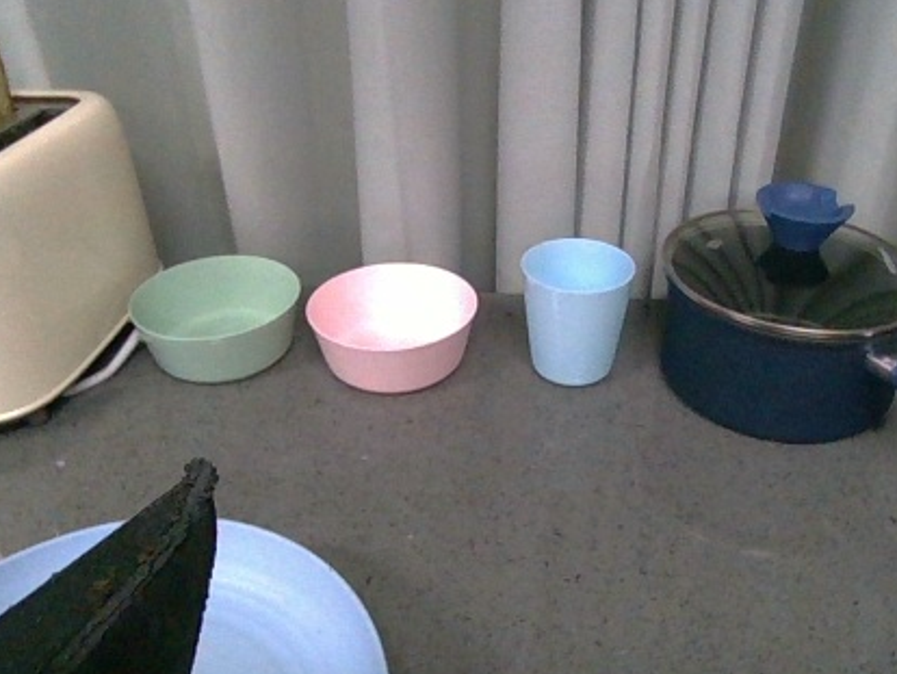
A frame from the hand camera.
Forward distance along the tool axis, fingertips to the light blue plate near (267, 666)? Report lengths in metres. Return JSON.
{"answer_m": 0.172}
left/right distance from the fingertips to the dark blue saucepan near (791, 323)
Report lengths in metres. Return JSON. Positive means right.
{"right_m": 0.161}
From the wrist cam's point of view, where is the light blue plate near (267, 666) relative to the gripper's aim, horizontally and vertically? Report lengths in metres. Return JSON. Use signs: + is right and down.
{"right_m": -0.108, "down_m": 0.255}
How far is it, along the gripper's heading, from the fingertips to the dark blue saucepan near (791, 323)? Report lengths in metres. Return JSON.
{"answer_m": 0.349}
